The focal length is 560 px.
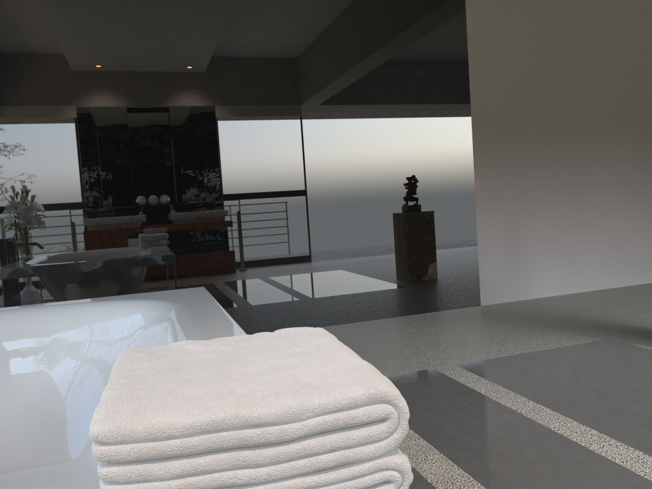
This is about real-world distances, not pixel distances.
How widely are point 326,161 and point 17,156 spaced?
1849 mm

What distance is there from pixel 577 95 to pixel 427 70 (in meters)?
1.30

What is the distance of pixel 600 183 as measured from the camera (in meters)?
4.50

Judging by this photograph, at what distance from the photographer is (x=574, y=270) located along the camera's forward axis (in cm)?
445

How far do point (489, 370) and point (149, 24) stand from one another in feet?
9.03

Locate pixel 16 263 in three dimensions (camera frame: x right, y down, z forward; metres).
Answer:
(-1.77, 0.14, 3.23)

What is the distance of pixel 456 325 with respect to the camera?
359cm

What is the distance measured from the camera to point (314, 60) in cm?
373

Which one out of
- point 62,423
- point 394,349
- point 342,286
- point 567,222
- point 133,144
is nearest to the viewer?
point 62,423

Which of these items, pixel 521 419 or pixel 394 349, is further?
pixel 394 349

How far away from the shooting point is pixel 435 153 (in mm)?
4032

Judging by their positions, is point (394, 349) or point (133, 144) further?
point (133, 144)

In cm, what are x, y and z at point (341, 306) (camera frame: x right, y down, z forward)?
(11, 46, 385)

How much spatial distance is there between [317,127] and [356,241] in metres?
0.81

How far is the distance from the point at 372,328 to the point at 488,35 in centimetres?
231

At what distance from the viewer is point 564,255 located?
441 centimetres

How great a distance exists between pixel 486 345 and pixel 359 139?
162 centimetres

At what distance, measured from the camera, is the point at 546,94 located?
4.31 m

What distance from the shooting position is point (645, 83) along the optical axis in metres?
4.60

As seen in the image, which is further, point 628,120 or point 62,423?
point 628,120

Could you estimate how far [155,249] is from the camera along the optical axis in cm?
346

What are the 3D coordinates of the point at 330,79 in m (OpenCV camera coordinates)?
(0.03, -1.07, 3.77)

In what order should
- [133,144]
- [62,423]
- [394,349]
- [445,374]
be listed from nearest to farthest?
[62,423]
[445,374]
[394,349]
[133,144]
